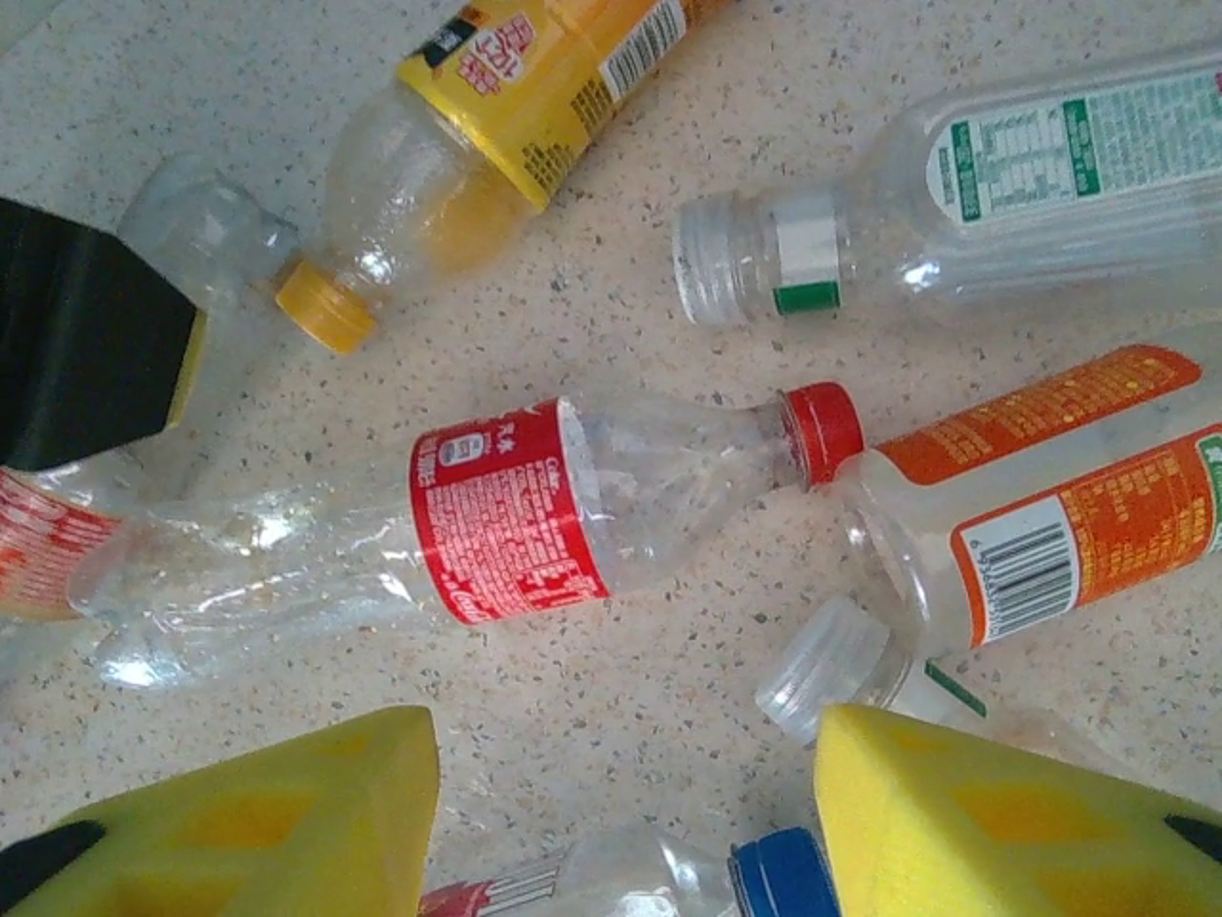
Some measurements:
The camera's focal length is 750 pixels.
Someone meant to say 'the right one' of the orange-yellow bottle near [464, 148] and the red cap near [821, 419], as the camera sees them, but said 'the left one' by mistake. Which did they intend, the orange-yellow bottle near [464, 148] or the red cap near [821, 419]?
The red cap
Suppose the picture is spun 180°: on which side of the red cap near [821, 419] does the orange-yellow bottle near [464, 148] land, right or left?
Right
